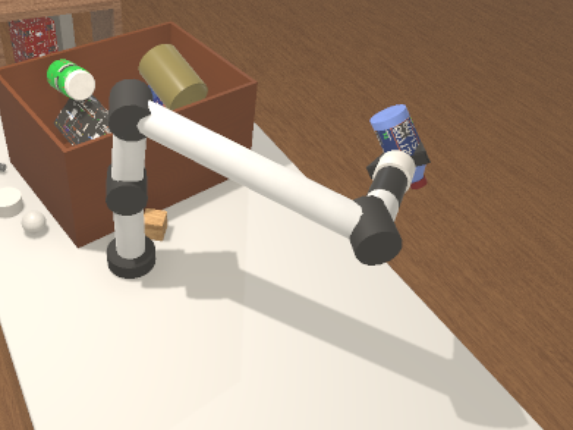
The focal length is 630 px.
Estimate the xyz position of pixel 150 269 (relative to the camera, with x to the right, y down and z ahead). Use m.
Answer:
(-0.239, 0.094, 1.101)

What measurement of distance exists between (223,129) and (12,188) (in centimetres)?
41.9

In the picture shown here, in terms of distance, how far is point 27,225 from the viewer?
1.112 meters

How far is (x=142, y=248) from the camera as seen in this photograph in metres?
1.083

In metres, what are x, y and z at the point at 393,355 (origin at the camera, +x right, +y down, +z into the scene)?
(0.171, 0.224, 1.042)

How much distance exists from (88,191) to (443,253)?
68.65 inches

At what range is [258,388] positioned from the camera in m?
0.971

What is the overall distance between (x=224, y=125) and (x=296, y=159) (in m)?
1.651

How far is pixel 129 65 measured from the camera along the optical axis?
4.350 feet

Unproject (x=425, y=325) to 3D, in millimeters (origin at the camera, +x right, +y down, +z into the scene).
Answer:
(235, 184, 1095)

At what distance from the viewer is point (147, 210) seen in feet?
3.808

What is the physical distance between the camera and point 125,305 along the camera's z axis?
1049 millimetres

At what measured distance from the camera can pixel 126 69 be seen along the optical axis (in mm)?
1328

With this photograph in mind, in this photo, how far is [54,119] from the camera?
1.279 m

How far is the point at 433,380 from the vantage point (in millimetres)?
1017
